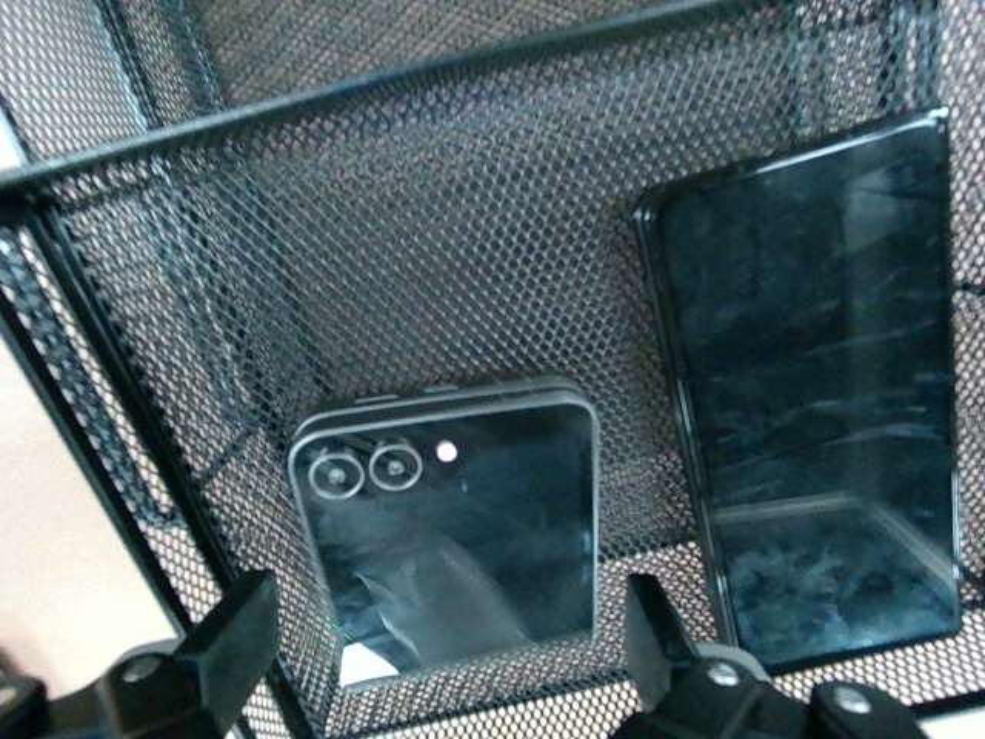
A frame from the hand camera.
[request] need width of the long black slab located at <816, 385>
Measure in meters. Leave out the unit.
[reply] 0.071
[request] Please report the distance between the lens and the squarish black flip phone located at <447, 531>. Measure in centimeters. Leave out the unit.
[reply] 16.0
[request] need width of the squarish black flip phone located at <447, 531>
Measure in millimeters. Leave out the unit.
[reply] 79
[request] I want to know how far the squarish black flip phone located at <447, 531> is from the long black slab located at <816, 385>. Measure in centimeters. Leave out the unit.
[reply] 10.4
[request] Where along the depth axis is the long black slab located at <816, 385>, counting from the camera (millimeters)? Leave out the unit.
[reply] 152
